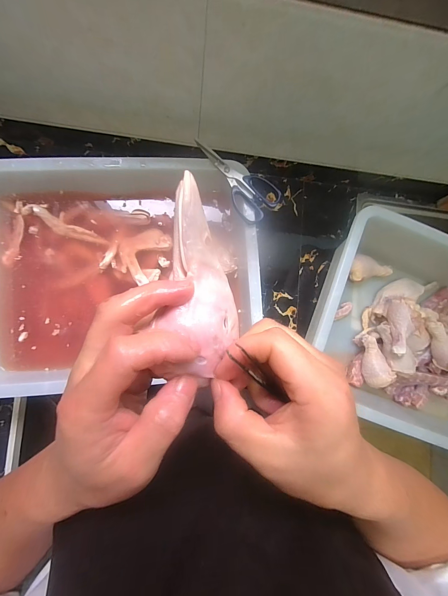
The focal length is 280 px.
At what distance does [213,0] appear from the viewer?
0.994 ft

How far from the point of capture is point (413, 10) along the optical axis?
0.31m

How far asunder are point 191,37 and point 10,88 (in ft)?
1.02

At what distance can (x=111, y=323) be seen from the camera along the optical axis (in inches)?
6.30

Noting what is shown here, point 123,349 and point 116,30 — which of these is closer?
point 123,349

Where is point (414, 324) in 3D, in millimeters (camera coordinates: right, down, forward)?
(404, 57, 604)

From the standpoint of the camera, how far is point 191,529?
0.21 m

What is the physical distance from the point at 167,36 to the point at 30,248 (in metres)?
0.40

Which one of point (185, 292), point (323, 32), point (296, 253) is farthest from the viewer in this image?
point (296, 253)

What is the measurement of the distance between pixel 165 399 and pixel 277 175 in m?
0.62

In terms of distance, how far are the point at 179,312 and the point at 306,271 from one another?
55.4cm

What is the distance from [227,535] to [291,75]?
0.53 m

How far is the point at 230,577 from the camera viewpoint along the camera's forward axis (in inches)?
7.37

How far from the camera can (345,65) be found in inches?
14.65

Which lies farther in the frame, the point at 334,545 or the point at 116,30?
the point at 116,30

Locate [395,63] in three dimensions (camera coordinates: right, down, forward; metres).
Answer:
(0.218, -0.298, 0.362)

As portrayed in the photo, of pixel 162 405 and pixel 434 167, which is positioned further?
pixel 434 167

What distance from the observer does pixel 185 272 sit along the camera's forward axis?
0.18 metres

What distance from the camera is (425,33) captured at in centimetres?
32.7

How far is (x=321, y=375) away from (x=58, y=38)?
1.670ft

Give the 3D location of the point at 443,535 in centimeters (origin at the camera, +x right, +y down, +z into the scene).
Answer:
(18.3, 19.9, 23.8)

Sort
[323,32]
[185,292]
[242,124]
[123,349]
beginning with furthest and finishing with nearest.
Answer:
1. [242,124]
2. [323,32]
3. [185,292]
4. [123,349]

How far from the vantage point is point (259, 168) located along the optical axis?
649 mm
